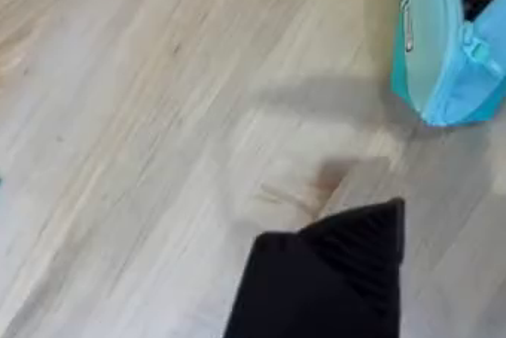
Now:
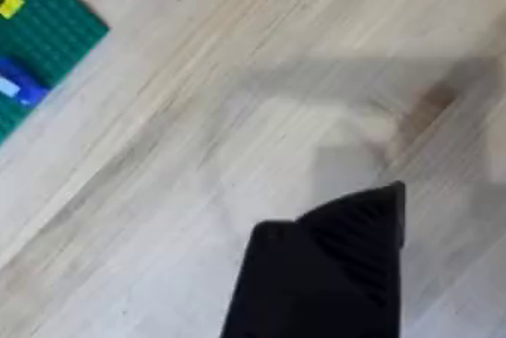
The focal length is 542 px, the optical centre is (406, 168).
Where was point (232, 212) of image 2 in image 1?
[150, 329]
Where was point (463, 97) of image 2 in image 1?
[350, 175]
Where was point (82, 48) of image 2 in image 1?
out of view
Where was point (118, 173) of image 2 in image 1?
[34, 314]
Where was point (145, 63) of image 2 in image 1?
[39, 205]
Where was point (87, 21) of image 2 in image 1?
out of view
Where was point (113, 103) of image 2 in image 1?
[17, 249]
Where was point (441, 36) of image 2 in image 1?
[317, 122]
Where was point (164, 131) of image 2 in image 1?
[70, 266]
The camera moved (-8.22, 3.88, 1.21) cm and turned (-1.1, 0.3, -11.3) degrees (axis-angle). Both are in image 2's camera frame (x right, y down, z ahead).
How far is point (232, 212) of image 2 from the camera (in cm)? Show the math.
In image 1: (150, 329)
Lens distortion: small
With the camera's turn undone = (150, 329) rotated by (1.1, -0.3, 11.3) degrees = (122, 265)
Disparity in x = 122 - 232 = -110 px
Pixels from centre = 122 - 406 = -284 px
Depth = (focal length * move right - pixels from centre * move ahead) / disparity = (542 * (-8.22) - (-284) * 1.21) / (-110) = (-4455.24 - (-343.64)) / (-110) = -4111.6 / (-110) = 37.4 cm
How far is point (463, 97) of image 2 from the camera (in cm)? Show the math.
In image 1: (350, 175)
Lens distortion: small
With the camera's turn undone = (350, 175) rotated by (1.1, -0.3, 11.3) degrees = (348, 153)
Disparity in x = 348 - 463 = -115 px
Pixels from centre = 348 - 406 = -58 px
Depth = (focal length * move right - pixels from centre * move ahead) / disparity = (542 * (-8.22) - (-58) * 1.21) / (-115) = (-4455.24 - (-70.18)) / (-115) = -4385.06 / (-115) = 38.1 cm
